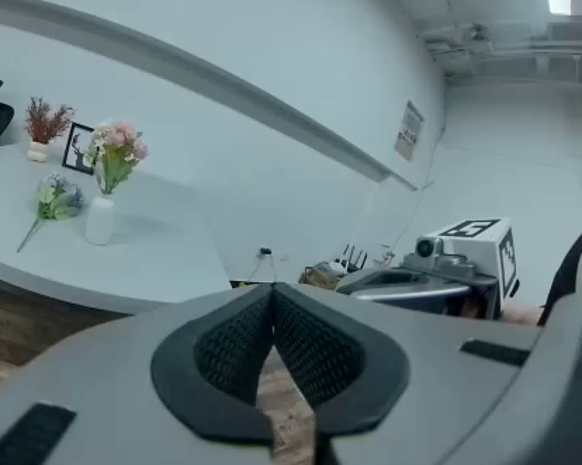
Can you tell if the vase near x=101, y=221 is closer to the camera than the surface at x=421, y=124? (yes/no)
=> yes
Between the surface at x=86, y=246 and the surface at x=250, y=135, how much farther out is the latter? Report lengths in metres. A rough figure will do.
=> ~0.9 m
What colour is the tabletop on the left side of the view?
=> The tabletop on the left is white.
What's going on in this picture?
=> A gripper with dark textured fingers is in the foreground of a bright room, with a table of floral decorations on the left and another device carrying a camera and black-and-white markers on the right.
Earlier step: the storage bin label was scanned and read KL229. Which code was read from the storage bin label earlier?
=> The storage bin label read KL229.
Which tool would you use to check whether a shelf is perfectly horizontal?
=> A spirit level
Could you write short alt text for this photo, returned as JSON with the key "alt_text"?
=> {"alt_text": "Wide-angle view past dark gripper fingers toward a white table with flowers and a framed picture in a white-walled room"}
